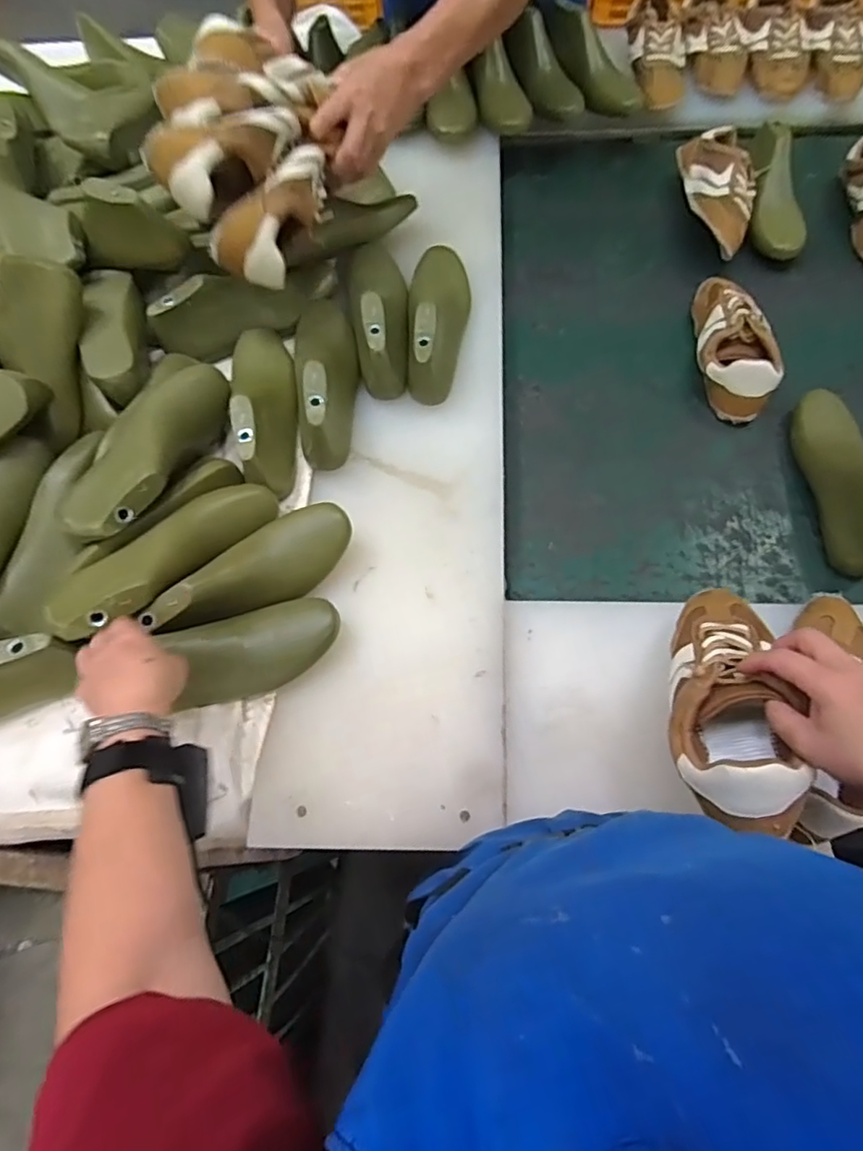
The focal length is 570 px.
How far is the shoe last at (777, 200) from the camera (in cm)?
85.7
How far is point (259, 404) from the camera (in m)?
0.639
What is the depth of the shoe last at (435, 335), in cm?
72.0
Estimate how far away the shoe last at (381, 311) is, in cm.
72.4
